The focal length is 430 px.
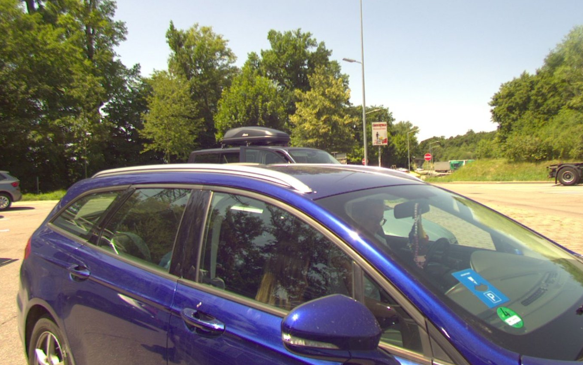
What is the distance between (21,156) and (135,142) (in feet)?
52.3

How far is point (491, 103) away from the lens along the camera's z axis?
162 feet

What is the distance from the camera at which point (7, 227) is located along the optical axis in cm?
1170

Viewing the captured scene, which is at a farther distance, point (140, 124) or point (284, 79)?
point (284, 79)

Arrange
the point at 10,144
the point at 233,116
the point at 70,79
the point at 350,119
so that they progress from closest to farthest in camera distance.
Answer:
the point at 350,119
the point at 10,144
the point at 70,79
the point at 233,116

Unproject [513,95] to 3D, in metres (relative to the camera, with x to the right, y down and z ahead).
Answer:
(24.33, -9.20, 46.03)

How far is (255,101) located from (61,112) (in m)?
14.0

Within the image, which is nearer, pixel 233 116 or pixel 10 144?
pixel 10 144

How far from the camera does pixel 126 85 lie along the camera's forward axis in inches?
1635

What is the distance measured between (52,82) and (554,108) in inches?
1789

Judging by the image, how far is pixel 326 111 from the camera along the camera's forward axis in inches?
941

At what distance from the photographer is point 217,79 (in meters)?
50.6

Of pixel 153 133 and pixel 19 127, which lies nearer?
pixel 19 127

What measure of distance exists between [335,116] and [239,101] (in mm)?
12597

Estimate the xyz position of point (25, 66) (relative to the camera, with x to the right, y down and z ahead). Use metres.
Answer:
(-18.26, -7.74, 29.48)

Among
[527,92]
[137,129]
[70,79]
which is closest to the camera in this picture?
[70,79]

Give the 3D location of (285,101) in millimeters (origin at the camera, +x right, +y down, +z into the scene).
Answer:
(-1001, -12778, 69342)

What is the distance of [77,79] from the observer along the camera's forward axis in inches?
1160

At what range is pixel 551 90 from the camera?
154ft

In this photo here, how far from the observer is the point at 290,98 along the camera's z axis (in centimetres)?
6732

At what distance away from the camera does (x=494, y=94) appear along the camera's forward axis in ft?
159

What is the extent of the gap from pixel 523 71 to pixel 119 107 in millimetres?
42902

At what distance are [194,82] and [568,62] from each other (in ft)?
123
